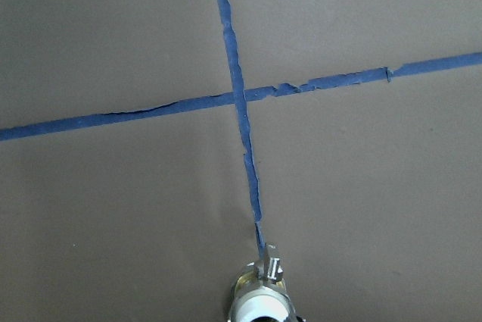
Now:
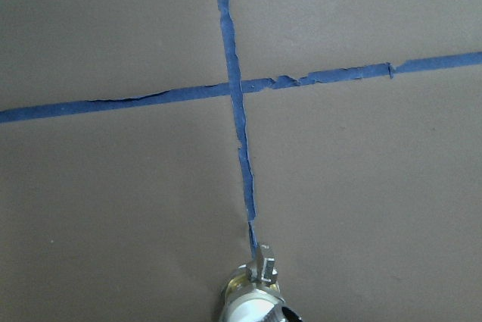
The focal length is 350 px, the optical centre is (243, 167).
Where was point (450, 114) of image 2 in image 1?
[447, 114]
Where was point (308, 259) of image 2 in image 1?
[312, 257]
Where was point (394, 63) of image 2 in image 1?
[392, 67]
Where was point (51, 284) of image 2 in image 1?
[75, 284]
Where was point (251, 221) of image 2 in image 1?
[258, 222]
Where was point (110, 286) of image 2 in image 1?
[129, 285]
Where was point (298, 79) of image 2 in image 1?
[299, 86]
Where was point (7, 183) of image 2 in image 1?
[31, 193]
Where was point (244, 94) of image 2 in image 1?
[248, 102]
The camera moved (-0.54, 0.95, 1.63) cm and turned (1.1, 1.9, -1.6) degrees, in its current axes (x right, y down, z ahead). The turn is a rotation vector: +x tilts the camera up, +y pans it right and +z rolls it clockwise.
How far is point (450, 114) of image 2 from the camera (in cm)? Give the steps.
Match in image 1: (447, 114)
Lens distortion: small
Corrected for the turn = (447, 114) rotated by (-1.1, -1.9, 1.6) degrees = (433, 127)
Disparity in x = 433 - 450 = -17 px
Pixels from centre = 433 - 243 = 190 px
Depth = (focal length × move right - pixels from centre × move ahead) / disparity = (350 × (-0.54) - 190 × 1.63) / (-17) = (-189 - 309.7) / (-17) = -498.7 / (-17) = 29.3 cm
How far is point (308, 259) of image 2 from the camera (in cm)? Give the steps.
Match in image 1: (312, 257)
Lens distortion: small
Corrected for the turn = (312, 257) rotated by (-1.1, -1.9, 1.6) degrees = (298, 265)
Disparity in x = 298 - 308 = -10 px
Pixels from centre = 298 - 243 = 55 px
Depth = (focal length × move right - pixels from centre × move ahead) / disparity = (350 × (-0.54) - 55 × 1.63) / (-10) = (-189 - 89.65) / (-10) = -278.65 / (-10) = 27.9 cm
